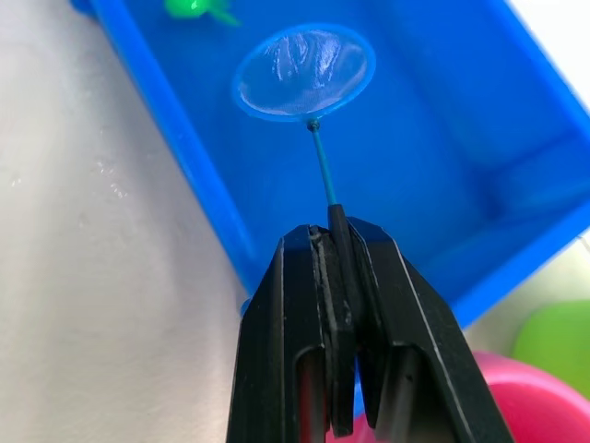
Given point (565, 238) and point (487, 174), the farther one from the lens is point (487, 174).
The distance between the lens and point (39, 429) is 16.7 cm.
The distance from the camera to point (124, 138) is 21.1 cm.
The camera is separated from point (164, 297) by 19.3 cm.
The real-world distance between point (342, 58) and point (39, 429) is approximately 23.0 cm.
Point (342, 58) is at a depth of 17.9 cm.
